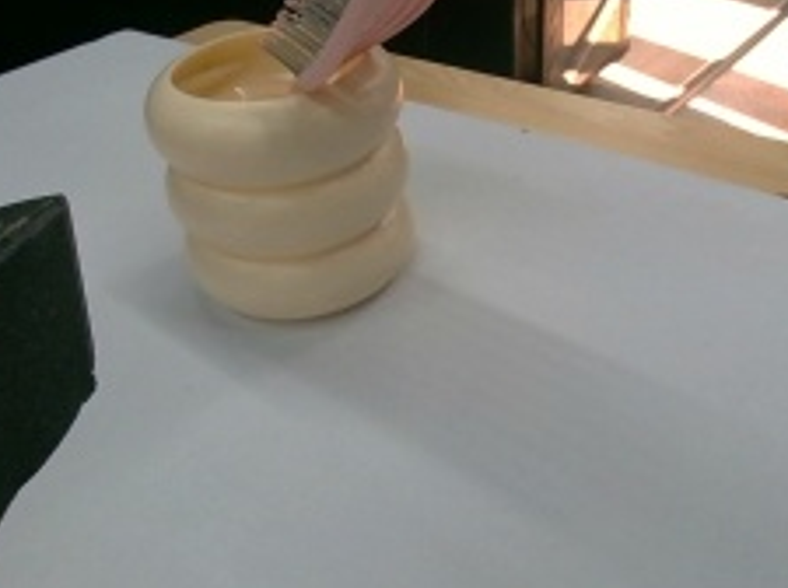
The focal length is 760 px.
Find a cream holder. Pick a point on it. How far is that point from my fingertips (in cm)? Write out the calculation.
Where the fingertips would meet: at (469, 278), depth: about 11.2 cm
Cream holder: at (288, 162), depth: about 27.7 cm
Ahead = object depth - fingertip depth = 27.7 - 11.2 = 16.5 cm
Right of the fingertips: about -5.2 cm
Down from the fingertips: about -3.2 cm
Straight-line distance = sqrt(ahead^2 + right^2 + down^2) = sqrt(16.5^2 + (-5.2)^2 + (-3.2)^2) = 17.6 cm
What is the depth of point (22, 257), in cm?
7.8
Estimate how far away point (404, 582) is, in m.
0.22
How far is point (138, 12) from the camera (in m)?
1.26
